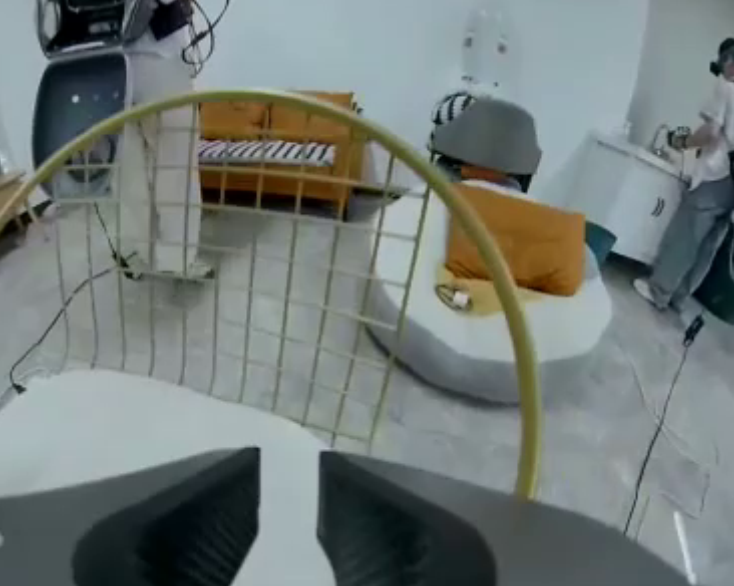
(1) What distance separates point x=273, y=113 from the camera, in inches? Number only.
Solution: 68.7
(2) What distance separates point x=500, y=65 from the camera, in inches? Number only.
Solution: 60.5
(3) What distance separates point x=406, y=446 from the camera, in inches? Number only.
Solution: 31.3
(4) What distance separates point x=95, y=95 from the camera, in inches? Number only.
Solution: 21.6
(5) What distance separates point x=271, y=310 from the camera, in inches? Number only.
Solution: 43.1
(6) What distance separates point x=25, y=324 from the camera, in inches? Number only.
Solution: 28.8
